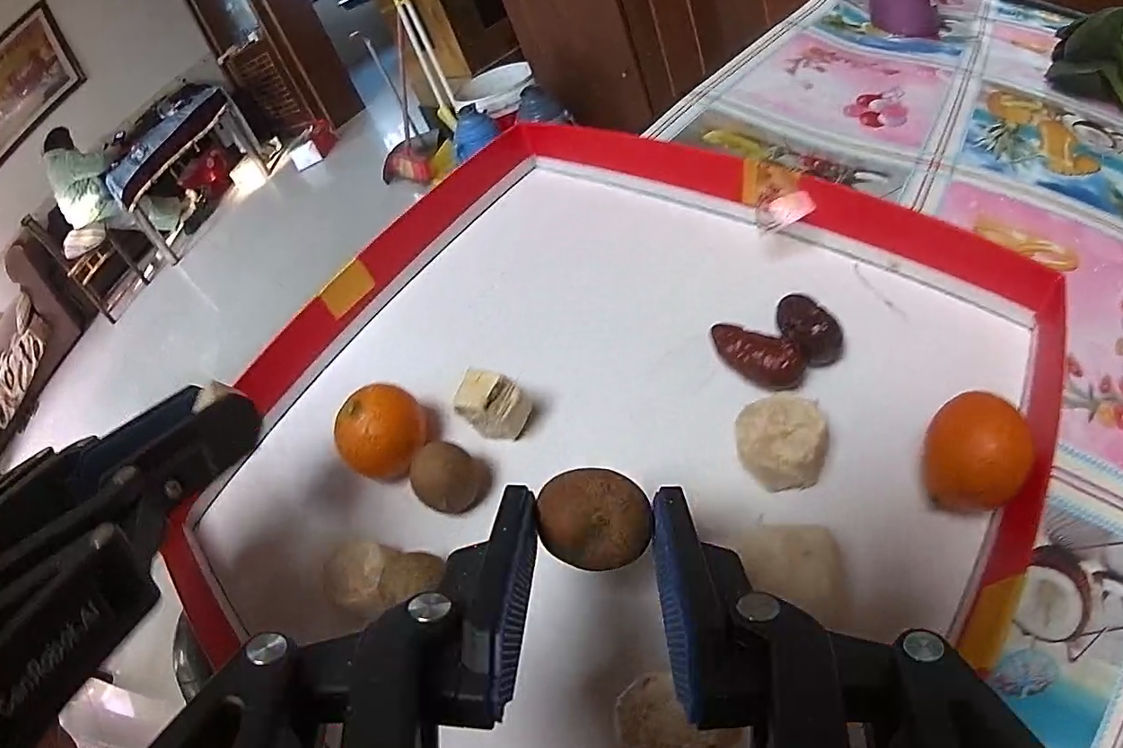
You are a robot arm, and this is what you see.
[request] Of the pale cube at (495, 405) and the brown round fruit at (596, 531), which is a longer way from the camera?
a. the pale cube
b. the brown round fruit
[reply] a.
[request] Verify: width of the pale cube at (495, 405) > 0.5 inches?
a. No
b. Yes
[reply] b.
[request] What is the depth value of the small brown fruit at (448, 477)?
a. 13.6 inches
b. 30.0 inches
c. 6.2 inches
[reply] c.
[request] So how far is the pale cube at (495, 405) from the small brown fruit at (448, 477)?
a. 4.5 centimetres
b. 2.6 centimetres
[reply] b.
